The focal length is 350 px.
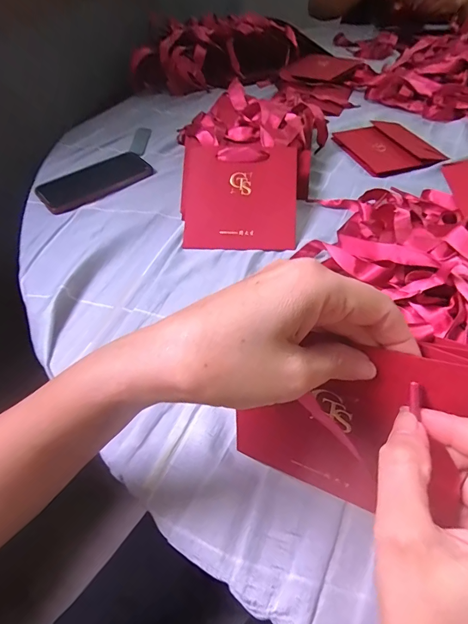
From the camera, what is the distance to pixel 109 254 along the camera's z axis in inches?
17.06

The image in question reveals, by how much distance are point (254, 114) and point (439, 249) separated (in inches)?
13.00

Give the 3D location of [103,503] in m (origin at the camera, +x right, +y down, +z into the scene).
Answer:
(-0.346, 0.507, 0.935)

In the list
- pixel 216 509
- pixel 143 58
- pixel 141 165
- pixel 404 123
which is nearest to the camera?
pixel 216 509

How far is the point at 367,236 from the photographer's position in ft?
1.249

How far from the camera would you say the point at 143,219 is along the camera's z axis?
0.480 m

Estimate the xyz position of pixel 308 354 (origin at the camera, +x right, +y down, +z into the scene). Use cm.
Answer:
(3.2, 1.8, 15.3)

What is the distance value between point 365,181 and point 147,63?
52.0 cm

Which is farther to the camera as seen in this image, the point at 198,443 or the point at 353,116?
the point at 353,116

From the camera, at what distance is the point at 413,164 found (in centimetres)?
53.7

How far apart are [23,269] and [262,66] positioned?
2.163 feet

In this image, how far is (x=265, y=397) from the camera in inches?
5.59

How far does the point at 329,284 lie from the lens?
144mm

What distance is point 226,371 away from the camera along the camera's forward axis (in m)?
0.135

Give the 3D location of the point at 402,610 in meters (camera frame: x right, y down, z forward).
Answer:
(0.063, 0.112, 0.133)

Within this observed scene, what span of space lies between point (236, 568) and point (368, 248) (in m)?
0.319

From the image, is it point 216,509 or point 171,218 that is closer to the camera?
point 216,509

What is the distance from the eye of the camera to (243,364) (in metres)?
0.136

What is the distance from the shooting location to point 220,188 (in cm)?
45.1

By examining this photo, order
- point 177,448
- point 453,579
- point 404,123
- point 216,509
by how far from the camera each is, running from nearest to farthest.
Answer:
1. point 453,579
2. point 216,509
3. point 177,448
4. point 404,123

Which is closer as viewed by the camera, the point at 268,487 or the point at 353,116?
the point at 268,487

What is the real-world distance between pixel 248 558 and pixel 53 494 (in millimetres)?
137

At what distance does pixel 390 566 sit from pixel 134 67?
856 millimetres
